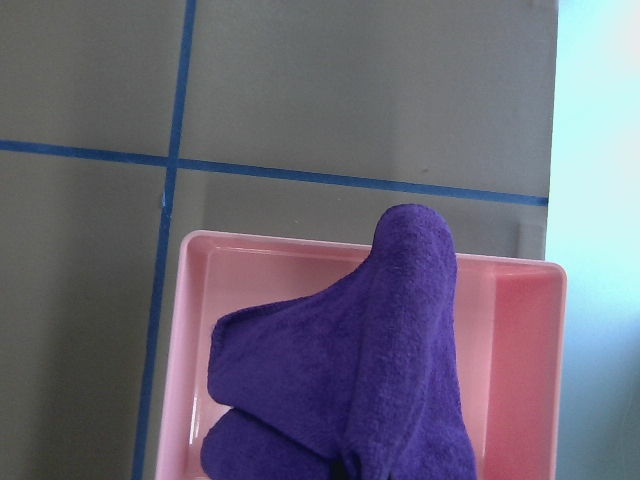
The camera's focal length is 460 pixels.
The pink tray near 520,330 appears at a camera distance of 0.449 metres.
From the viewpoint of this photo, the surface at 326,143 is 0.481 metres away.
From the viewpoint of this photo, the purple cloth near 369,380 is 0.147 metres away.
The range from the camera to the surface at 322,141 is 0.481 metres.
